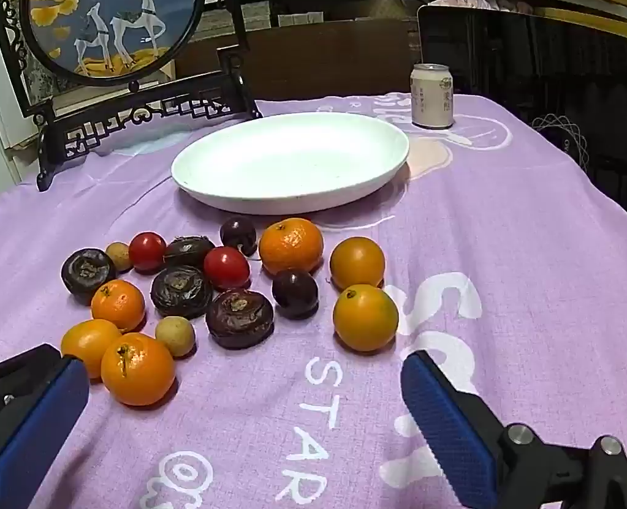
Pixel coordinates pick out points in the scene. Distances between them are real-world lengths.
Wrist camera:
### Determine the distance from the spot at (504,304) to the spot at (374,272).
90 millimeters

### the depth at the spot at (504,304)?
221 millimeters

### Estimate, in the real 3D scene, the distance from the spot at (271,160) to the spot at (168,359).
310 millimeters

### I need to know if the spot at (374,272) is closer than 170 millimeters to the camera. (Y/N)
N

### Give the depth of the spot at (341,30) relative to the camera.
1079 millimeters

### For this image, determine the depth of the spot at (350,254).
236 millimeters

